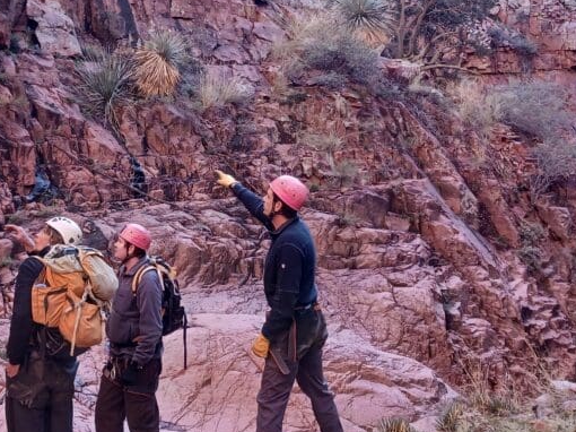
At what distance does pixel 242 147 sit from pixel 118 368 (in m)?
7.38

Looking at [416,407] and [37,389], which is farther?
[416,407]

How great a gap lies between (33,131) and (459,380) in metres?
6.62

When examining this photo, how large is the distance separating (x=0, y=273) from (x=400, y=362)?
458 cm

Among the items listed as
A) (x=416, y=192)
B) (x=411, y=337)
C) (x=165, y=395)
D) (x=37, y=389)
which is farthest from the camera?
(x=416, y=192)

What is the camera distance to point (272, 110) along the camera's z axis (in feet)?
42.8

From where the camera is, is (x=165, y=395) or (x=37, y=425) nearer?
(x=37, y=425)

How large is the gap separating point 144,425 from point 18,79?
22.7 ft

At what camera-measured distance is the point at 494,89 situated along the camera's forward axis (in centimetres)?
1838

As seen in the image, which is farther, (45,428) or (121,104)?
(121,104)

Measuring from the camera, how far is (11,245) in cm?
918

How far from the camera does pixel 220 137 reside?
12.2m

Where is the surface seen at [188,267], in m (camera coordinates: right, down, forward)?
(-1.31, 0.66, 10.17)

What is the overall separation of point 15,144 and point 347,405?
5578 millimetres

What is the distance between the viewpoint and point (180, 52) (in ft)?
41.7

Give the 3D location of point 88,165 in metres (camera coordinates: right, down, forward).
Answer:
(-2.80, -0.70, 10.72)

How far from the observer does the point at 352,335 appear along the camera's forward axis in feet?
32.1

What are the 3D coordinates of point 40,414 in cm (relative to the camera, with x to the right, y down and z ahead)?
(-150, 120, 471)

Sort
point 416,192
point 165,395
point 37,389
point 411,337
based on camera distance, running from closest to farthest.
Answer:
point 37,389, point 165,395, point 411,337, point 416,192

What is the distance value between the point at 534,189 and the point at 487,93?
448cm

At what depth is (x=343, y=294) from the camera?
10.7 metres

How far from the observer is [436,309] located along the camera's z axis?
35.9 feet

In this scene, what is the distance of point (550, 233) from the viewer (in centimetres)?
1443
